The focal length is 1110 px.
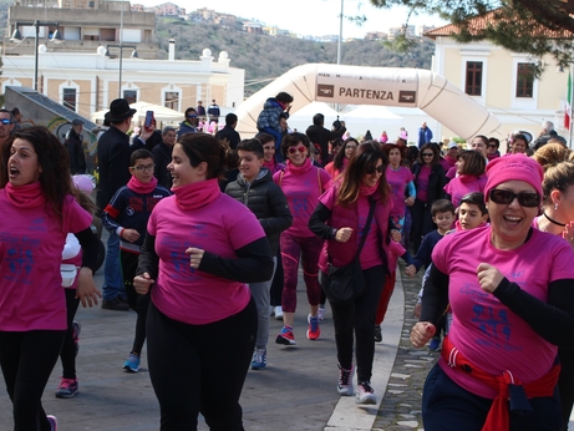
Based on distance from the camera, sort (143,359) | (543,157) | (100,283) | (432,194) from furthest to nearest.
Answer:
(432,194) > (100,283) > (143,359) > (543,157)

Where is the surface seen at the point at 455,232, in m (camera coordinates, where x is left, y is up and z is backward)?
(-0.67, -0.07, -4.44)

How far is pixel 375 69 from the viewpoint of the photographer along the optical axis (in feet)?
105

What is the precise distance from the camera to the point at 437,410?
4.07m

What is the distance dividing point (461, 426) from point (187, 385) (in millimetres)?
1469

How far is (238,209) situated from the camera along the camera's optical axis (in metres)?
5.24

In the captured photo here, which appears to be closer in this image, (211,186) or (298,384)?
(211,186)

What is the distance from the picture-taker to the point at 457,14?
67.1 feet

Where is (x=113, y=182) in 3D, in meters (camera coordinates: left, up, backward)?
(1.65, 0.32, -10.50)

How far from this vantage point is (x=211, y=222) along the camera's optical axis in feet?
16.9

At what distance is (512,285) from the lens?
3.89 m

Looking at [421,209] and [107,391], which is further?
[421,209]

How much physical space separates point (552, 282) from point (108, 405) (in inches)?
152

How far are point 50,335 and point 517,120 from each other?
6442 centimetres

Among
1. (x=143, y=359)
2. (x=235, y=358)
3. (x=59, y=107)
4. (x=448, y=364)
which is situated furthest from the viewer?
(x=59, y=107)

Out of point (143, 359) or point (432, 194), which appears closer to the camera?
point (143, 359)

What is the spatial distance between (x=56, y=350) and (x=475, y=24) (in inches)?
710

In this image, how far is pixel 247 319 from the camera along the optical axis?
5.22m

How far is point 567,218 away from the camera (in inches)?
208

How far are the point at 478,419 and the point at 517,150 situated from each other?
9.44 meters

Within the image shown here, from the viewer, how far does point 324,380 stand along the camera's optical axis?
8.27m

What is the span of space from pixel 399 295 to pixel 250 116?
1709 cm

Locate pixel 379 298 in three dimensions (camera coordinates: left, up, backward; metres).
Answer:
(-0.64, -0.58, -7.79)
